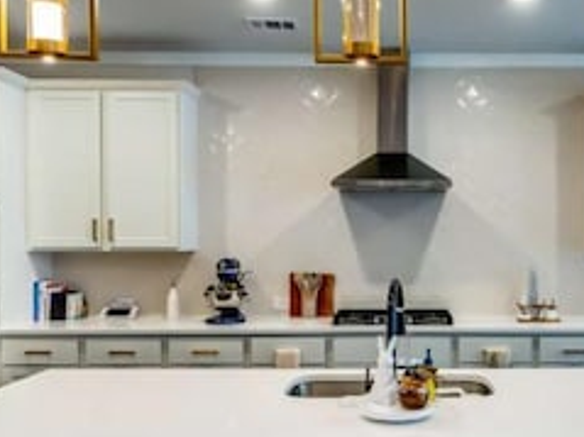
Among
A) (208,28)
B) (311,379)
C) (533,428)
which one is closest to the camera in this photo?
(533,428)

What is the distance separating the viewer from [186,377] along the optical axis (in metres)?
2.64

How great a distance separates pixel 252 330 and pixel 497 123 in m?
2.09

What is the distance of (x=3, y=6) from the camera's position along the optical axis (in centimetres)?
190

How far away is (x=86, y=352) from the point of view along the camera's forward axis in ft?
13.2

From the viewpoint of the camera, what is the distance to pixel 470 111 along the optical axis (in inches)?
172

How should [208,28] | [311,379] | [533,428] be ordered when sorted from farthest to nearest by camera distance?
[208,28] → [311,379] → [533,428]

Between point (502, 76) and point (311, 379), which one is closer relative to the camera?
point (311, 379)

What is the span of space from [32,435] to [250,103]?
120 inches

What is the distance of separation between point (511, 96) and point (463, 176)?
634 millimetres

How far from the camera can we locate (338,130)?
451 centimetres

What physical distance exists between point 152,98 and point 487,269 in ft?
7.77

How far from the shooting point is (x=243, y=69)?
182 inches

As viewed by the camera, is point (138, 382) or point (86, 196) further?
point (86, 196)

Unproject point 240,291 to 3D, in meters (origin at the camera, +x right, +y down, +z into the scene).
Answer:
(-0.28, 0.46, 4.28)

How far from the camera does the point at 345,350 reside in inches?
151

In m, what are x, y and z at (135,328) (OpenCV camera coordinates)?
(-0.84, 0.63, 4.02)

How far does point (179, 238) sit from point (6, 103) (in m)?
1.19

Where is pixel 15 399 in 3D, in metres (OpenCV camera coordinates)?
(-0.87, 0.60, 2.38)

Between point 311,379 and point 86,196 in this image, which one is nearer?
point 311,379

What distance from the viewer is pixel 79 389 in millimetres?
2490

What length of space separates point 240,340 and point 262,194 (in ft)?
3.54

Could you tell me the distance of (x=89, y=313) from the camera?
4691 mm
